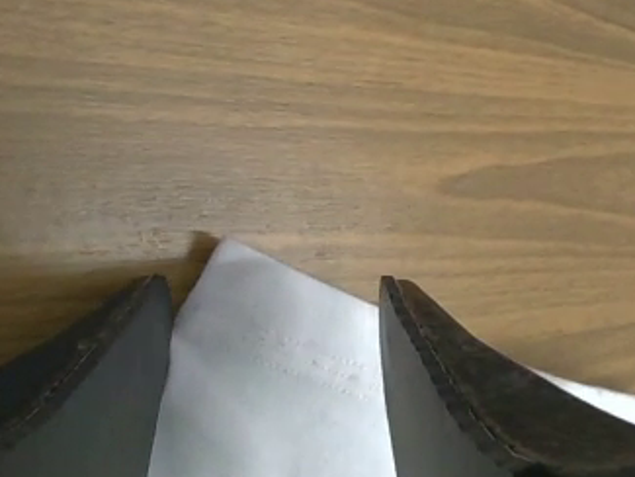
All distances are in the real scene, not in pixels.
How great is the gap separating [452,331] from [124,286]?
6.7 centimetres

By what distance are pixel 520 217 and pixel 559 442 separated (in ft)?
0.476

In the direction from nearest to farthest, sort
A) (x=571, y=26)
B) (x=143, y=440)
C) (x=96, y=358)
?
(x=96, y=358) → (x=143, y=440) → (x=571, y=26)

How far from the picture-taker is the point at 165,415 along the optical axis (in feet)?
0.507

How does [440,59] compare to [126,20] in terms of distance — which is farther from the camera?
[440,59]

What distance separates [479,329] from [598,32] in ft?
0.319

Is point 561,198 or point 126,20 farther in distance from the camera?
point 561,198

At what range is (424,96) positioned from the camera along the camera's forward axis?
189 millimetres

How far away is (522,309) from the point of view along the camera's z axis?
214 mm

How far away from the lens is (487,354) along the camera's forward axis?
0.338ft

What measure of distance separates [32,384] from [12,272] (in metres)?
0.050

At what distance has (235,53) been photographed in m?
0.158

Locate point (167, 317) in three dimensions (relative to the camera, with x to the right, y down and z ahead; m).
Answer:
(-0.029, 0.015, 0.150)

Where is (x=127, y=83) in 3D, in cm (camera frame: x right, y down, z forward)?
(-3.7, -3.0, 14.6)

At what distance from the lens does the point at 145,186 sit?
0.149 m

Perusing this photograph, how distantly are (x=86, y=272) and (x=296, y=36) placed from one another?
0.223 feet

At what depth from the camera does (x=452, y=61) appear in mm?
193

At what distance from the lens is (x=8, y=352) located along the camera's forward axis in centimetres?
13.7

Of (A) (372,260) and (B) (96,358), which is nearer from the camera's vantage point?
(B) (96,358)

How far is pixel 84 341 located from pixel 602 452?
2.77 inches

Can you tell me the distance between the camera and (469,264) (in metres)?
0.201

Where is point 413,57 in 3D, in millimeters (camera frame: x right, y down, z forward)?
(23, -44, 186)

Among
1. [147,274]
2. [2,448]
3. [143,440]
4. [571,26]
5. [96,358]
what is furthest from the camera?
[571,26]
